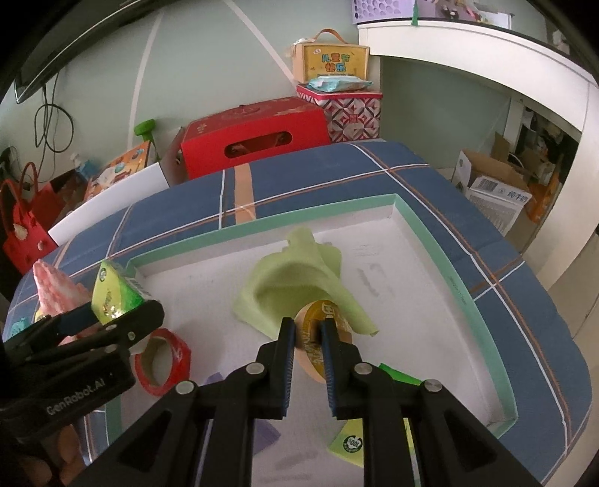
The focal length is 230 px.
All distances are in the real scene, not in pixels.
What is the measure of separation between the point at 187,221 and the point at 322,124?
0.377 meters

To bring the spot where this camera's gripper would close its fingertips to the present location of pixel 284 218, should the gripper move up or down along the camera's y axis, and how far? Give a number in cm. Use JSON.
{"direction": "up", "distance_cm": 7.9}

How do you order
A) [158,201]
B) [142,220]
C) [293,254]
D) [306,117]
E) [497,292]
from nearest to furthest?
[293,254], [497,292], [142,220], [158,201], [306,117]

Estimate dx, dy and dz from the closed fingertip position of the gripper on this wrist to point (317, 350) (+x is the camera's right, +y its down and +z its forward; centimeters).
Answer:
(0.6, 0.9, -1.3)

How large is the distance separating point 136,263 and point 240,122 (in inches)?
15.07

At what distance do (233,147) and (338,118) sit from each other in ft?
0.942

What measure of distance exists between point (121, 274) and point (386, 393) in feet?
0.584

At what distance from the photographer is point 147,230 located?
0.905 feet

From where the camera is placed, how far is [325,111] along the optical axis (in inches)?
19.21

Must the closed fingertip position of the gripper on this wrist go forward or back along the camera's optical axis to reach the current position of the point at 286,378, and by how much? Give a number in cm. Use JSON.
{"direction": "back", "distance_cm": 5.1}

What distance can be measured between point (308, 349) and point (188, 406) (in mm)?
70

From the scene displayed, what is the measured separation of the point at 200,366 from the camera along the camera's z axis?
0.155 metres

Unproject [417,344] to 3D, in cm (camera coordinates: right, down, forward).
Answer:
(8.6, 6.0, 15.1)

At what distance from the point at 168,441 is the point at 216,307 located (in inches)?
5.92

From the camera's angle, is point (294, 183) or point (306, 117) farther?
point (306, 117)

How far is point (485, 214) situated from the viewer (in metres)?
0.453

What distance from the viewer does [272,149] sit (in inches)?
18.03

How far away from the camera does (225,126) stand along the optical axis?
417 millimetres

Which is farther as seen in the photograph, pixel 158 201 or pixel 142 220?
pixel 158 201

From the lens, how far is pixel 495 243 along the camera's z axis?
0.659ft

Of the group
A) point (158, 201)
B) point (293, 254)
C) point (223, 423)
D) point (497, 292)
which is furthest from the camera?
point (158, 201)

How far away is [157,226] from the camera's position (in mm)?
277

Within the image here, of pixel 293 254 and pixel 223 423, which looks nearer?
pixel 223 423

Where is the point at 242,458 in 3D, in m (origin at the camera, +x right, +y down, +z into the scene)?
(-0.015, 0.048, 0.041)

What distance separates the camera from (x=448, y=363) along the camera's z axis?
0.450 feet

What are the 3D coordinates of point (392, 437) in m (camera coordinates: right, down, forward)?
(0.024, 0.047, 0.046)

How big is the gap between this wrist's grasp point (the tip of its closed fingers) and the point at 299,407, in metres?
0.060
